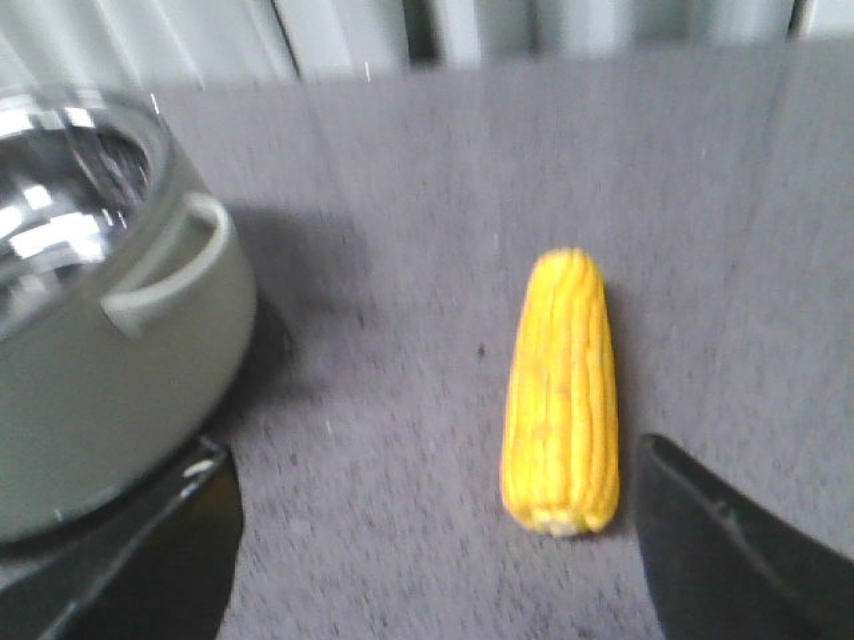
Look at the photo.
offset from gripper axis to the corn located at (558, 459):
5.4 cm right and 8.6 cm down.
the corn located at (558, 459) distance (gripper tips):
16.9 cm.
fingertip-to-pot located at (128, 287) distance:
21.0 cm.
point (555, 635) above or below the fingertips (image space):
Below.
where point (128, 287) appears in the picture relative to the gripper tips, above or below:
Above.
